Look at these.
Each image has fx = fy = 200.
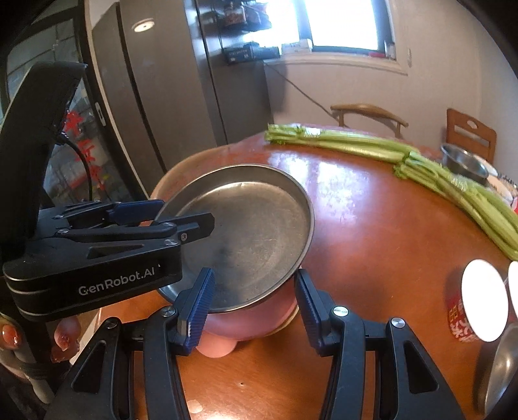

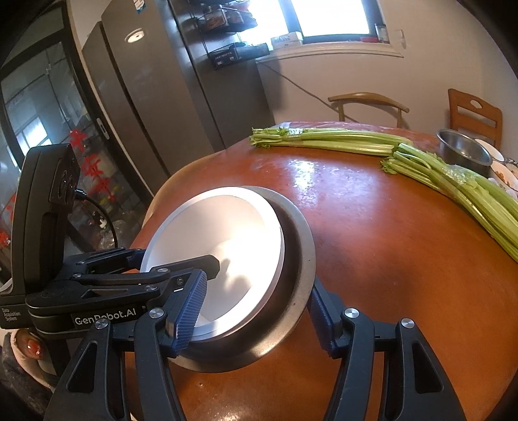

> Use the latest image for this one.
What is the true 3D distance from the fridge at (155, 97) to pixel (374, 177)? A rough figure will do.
97 cm.
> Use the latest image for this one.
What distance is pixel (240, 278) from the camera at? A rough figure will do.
14 cm.
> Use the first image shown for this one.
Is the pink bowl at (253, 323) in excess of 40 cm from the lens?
No.
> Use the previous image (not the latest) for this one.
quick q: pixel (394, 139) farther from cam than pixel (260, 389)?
Yes.
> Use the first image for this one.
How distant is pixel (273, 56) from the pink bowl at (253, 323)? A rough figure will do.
118 cm.
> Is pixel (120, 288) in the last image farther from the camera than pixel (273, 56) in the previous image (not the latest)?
No.
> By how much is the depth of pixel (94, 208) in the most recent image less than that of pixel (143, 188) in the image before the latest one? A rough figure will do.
38 cm.
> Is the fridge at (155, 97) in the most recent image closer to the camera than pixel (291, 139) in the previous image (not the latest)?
No.
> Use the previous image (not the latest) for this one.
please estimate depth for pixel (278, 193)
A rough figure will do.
18 cm.
